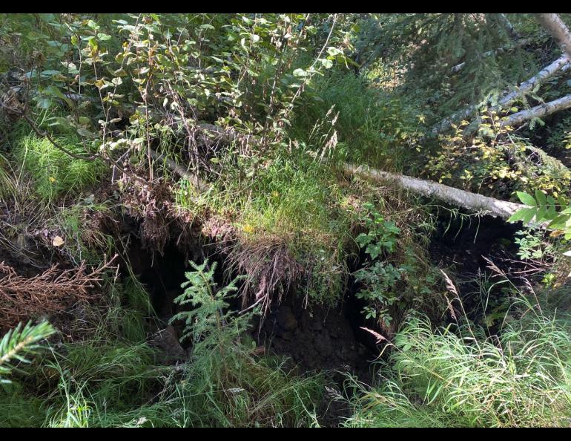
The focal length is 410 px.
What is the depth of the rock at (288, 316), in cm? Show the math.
Opposite edges: (287, 306), (287, 330)
Real span ~ 19.7 cm
Span in pixels = 330 - 306 = 24 px
Distance = focal length * real span / span in pixels = 410 * 19.7 / 24 = 336.5 cm
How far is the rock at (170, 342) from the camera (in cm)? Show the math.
Opposite edges: (159, 330), (175, 364)
Real span ~ 26.5 cm
Span in pixels = sqrt((175 - 159)**2 + (364 - 330)**2) = 38 px
Distance = focal length * real span / span in pixels = 410 * 26.5 / 38 = 285.9 cm
